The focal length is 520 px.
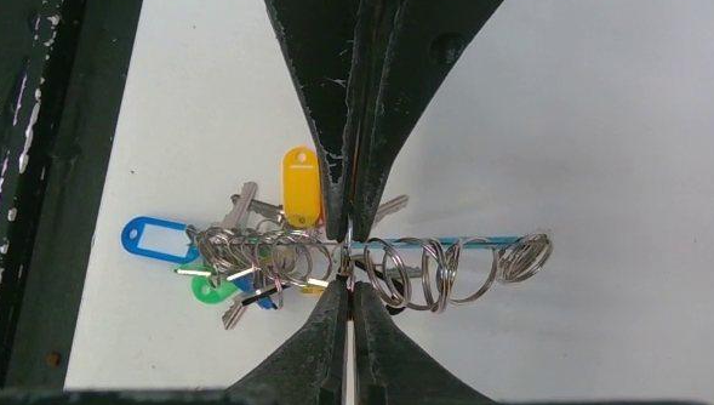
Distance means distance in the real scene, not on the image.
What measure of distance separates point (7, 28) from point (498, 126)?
0.303 meters

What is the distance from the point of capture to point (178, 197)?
0.997ft

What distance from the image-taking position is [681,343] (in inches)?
14.66

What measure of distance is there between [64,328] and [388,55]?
262 millimetres

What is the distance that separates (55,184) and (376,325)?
26.0 cm

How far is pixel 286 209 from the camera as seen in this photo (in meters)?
0.313

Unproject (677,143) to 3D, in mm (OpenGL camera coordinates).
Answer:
(243, 44, -396)

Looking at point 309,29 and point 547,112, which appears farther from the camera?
point 547,112

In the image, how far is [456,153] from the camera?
352 mm

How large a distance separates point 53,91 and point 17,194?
63mm

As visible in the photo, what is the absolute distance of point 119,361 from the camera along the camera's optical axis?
283mm

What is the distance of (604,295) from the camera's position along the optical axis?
1.191 feet

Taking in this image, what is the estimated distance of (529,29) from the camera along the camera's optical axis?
379 mm

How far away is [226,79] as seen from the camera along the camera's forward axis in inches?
12.63

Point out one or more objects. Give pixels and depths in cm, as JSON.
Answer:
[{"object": "orange-yellow key", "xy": [301, 183], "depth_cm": 31.8}]

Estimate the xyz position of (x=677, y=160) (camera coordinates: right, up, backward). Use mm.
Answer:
(242, 31, -394)

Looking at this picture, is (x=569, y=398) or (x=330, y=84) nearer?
(x=330, y=84)

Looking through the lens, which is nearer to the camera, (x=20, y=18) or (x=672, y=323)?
(x=20, y=18)
